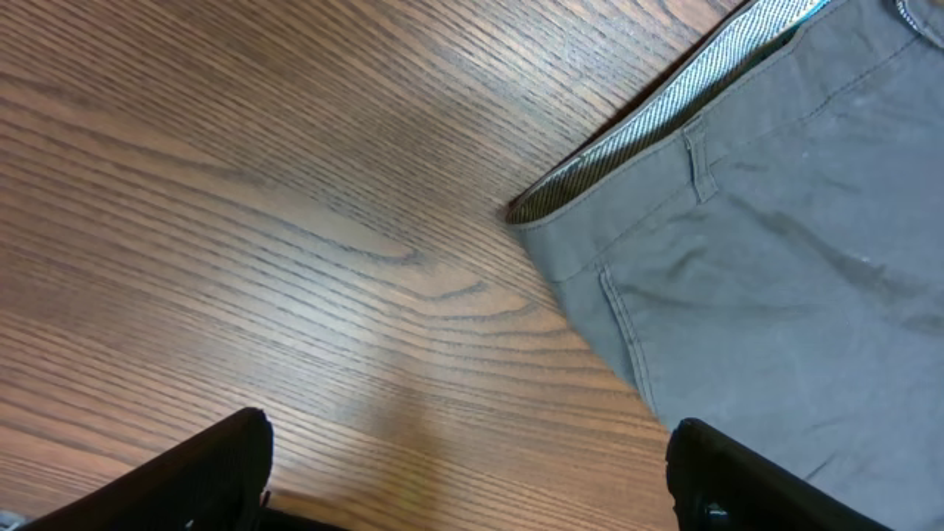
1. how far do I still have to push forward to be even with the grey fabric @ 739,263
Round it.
16 cm
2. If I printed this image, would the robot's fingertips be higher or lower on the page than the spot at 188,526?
higher
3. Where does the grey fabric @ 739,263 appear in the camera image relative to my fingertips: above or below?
above
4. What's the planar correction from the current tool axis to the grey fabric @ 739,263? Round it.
15 cm right, 4 cm down
